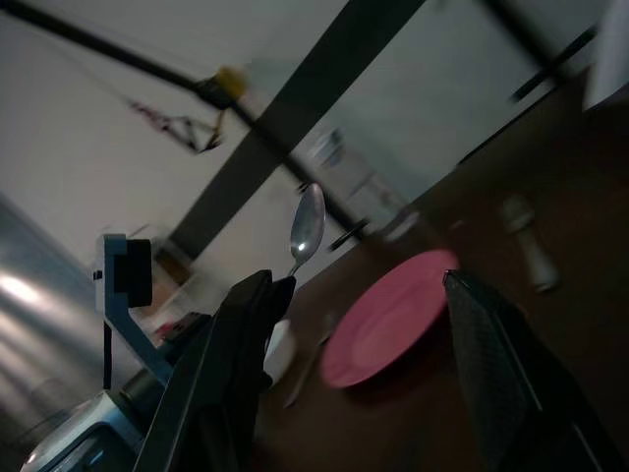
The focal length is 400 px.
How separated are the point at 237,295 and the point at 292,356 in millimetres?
608

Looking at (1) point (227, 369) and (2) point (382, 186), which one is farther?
(2) point (382, 186)

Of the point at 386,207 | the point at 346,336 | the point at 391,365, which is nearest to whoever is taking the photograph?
the point at 391,365

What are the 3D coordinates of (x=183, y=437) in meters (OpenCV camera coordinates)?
(-0.020, 0.032, 0.062)

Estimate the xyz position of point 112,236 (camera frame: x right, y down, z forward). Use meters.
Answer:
(-0.122, 0.004, 0.243)

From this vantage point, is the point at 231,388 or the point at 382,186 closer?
the point at 231,388

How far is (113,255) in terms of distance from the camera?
24.0 centimetres

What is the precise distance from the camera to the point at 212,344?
0.08 metres

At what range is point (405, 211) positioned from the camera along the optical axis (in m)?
0.71

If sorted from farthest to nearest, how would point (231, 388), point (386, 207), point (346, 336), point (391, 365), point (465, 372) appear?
1. point (386, 207)
2. point (346, 336)
3. point (391, 365)
4. point (465, 372)
5. point (231, 388)

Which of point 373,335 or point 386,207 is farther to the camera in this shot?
point 386,207

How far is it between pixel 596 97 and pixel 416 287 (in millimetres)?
299

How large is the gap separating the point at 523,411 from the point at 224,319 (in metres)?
0.06

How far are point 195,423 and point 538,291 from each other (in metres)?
0.29

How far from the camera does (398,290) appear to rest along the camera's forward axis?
502 mm

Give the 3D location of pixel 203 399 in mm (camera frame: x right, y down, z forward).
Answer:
(-18, 28, 67)

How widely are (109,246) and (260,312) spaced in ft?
0.60

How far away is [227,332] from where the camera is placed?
0.08 metres

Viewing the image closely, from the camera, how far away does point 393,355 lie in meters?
0.39

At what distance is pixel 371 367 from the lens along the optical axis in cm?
40.7

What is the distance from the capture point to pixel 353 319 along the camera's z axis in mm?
534

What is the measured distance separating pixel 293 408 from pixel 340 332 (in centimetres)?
11.0

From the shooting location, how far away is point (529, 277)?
1.024ft
